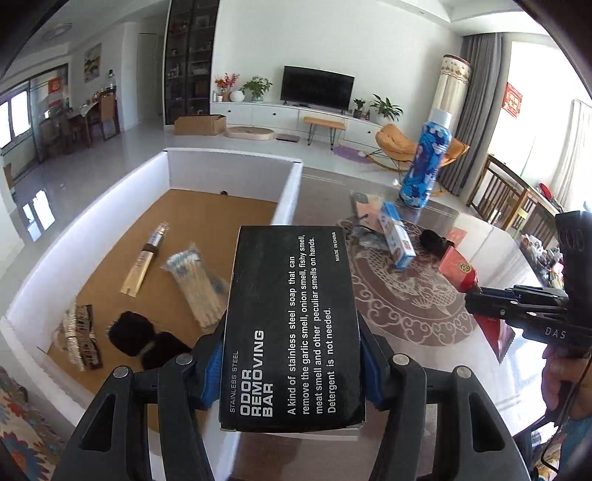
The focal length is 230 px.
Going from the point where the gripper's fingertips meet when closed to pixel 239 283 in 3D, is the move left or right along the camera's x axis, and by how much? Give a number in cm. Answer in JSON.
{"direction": "left", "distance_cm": 2.5}

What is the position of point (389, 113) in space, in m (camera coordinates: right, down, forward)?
(1.311, -1.875, 2.333)

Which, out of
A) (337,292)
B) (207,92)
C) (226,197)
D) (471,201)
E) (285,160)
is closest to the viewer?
(337,292)

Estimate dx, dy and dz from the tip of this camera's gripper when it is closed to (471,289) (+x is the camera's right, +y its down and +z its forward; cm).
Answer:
(16.7, -0.5, 2.7)

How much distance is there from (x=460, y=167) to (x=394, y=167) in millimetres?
984

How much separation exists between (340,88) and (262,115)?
1082 mm

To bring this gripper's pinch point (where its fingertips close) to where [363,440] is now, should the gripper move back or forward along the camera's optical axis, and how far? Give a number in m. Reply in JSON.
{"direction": "forward", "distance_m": 0.053}

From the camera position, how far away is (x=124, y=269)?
301mm

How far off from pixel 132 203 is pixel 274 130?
277.6 cm

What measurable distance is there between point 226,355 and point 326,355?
4.2 cm

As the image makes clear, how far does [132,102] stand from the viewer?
2.770 m

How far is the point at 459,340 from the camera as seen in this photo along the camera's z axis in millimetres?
286

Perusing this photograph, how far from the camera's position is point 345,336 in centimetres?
9.3

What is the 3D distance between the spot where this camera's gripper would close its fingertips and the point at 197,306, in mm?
186

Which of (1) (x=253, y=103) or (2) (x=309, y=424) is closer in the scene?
(2) (x=309, y=424)

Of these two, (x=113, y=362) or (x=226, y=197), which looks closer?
(x=113, y=362)

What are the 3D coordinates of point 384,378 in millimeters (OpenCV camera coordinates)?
(34, 44, 69)

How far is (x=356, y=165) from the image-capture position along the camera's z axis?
2.233 metres

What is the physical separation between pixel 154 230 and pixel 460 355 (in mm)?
582

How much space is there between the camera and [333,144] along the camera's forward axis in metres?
2.619

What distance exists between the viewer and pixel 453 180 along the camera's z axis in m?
2.245

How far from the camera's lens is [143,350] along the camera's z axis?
0.200m

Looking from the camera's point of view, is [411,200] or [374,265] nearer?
[374,265]

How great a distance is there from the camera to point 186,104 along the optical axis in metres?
2.566

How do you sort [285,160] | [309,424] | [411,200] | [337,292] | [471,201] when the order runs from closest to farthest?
1. [309,424]
2. [337,292]
3. [285,160]
4. [411,200]
5. [471,201]

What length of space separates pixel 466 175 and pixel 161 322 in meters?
3.185

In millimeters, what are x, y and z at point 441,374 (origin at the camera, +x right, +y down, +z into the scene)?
(59, 46, 65)
